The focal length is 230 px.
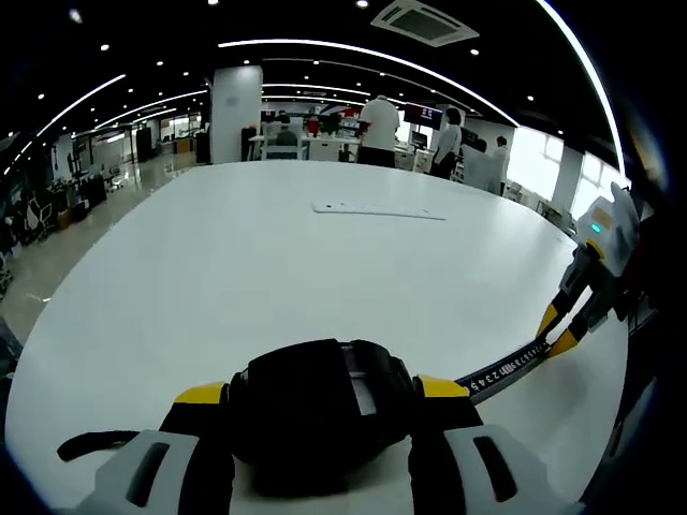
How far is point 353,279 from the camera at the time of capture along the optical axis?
0.245 m

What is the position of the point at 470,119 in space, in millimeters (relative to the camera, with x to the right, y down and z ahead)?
(4104, -4505, 4678)

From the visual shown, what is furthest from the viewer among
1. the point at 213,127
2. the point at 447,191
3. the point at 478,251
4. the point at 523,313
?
the point at 213,127

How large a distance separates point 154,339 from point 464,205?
2.609 feet

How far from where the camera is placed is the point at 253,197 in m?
0.432

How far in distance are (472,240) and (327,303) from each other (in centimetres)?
34.5

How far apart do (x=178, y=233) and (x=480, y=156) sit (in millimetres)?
1707

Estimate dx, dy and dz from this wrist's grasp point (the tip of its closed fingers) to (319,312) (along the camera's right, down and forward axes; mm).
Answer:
(-15, -22, 84)

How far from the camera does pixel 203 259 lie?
0.803 feet

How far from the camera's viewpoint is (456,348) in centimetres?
17.7

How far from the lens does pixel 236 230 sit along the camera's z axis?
12.26 inches

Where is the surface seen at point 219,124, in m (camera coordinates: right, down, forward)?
(-2.658, -3.482, 4.102)

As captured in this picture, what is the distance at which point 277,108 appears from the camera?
504.0 cm

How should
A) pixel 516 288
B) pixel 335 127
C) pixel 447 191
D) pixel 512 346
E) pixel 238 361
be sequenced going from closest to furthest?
1. pixel 238 361
2. pixel 512 346
3. pixel 516 288
4. pixel 447 191
5. pixel 335 127

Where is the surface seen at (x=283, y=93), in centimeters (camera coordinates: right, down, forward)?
(-134.2, -499.6, 486.5)

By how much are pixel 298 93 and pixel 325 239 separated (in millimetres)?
6799

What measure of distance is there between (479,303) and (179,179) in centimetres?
82.0

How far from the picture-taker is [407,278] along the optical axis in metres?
0.258

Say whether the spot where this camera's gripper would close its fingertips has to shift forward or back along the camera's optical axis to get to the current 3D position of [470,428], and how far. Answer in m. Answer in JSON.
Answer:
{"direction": "back", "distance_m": 0.061}

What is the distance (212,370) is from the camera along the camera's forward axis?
0.138m

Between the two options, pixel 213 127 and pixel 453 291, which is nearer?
pixel 453 291

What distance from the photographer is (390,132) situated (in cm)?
252.2

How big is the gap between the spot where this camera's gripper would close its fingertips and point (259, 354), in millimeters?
71

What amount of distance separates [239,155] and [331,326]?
18.891ft

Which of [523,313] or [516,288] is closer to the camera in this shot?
[523,313]

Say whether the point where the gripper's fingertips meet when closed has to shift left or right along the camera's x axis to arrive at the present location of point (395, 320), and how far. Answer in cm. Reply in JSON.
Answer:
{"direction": "right", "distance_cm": 5.5}
